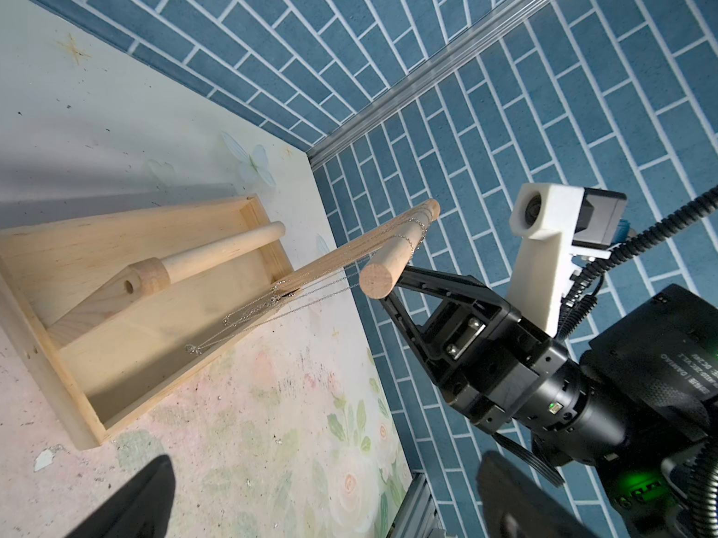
Q1. how far ahead along the gripper direction is the pale natural-wood jewelry display stand near (20, 319)
Round it.
A1. Looks like 0.11 m.

Q2. side-to-side offset of the pale natural-wood jewelry display stand near (20, 319) from fingertips
Round it.
A2. It's 0.20 m left.

